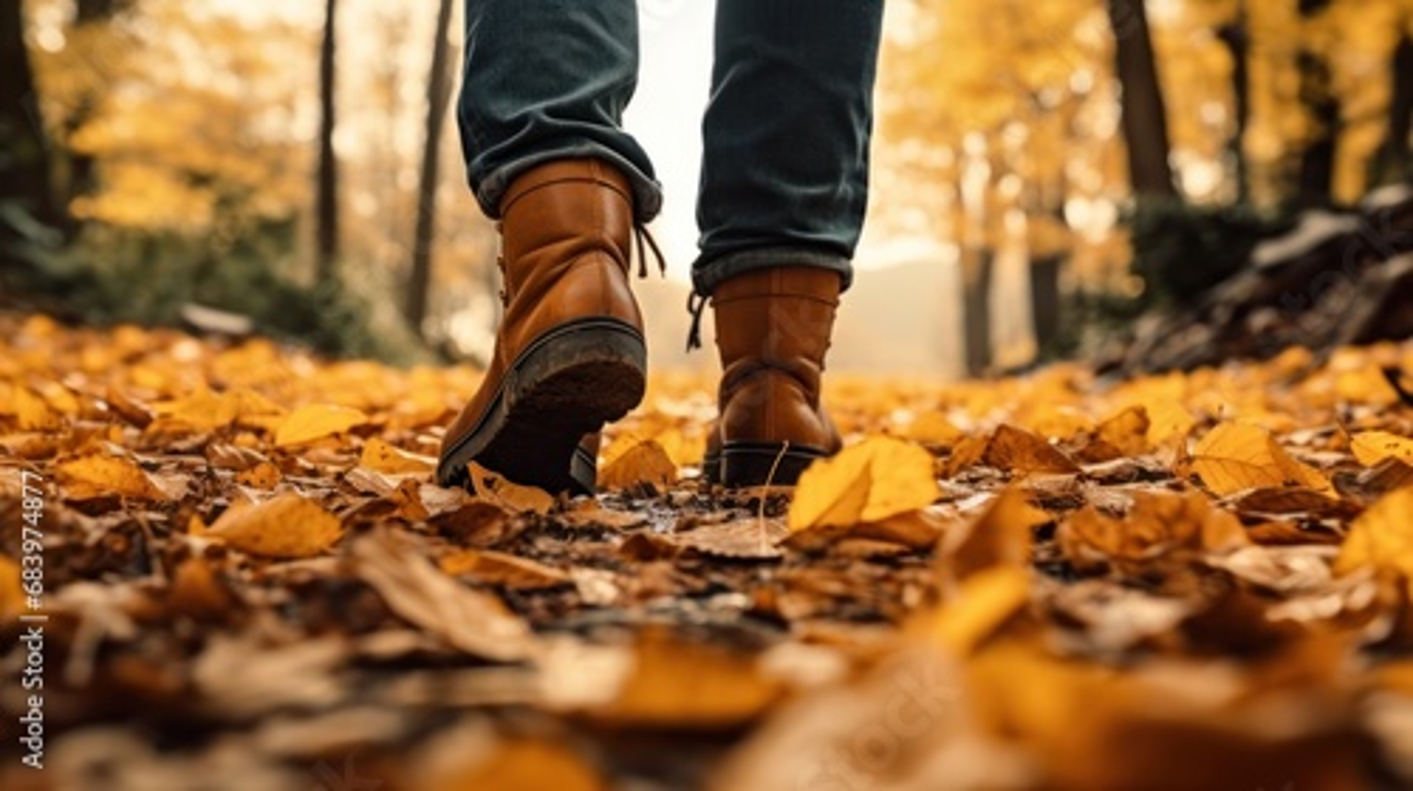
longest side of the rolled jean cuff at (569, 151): 15 cm
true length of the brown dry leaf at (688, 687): 9 cm
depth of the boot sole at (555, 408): 125 cm
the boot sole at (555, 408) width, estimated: 12 cm
